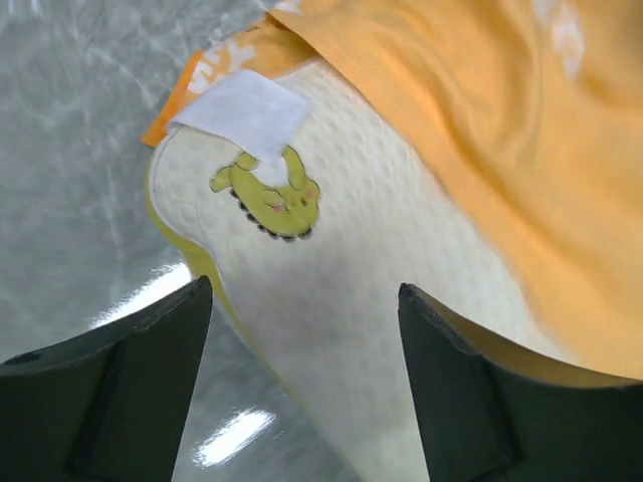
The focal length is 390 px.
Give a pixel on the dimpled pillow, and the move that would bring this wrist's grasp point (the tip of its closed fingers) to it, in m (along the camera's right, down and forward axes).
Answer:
(332,252), offset (0.013, -0.012, 0.078)

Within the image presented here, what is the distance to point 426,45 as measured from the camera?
0.857 ft

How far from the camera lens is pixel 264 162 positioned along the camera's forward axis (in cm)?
22.0

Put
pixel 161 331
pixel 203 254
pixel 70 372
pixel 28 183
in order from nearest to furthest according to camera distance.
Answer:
pixel 70 372 → pixel 161 331 → pixel 203 254 → pixel 28 183

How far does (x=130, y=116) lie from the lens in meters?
0.30

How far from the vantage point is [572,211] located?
27.8 centimetres

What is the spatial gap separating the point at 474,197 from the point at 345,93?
11.0 centimetres

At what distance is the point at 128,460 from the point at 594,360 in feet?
0.97

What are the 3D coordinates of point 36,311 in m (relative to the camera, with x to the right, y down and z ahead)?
(-0.197, 0.048, 0.271)

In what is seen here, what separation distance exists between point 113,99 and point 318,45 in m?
0.16

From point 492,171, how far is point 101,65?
0.977ft

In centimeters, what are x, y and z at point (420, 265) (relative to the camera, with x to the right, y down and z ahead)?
(6.3, 1.4, 24.6)

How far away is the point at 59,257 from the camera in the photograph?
0.28 m

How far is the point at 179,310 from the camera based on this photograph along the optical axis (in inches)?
4.56

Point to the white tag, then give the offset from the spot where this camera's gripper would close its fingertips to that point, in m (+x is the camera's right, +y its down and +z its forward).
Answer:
(242, 109), offset (-0.039, -0.094, 0.076)

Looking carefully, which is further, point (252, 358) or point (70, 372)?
point (252, 358)

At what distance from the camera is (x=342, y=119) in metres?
0.24

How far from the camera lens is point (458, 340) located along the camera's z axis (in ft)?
0.29

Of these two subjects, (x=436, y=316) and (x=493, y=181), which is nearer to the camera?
(x=436, y=316)
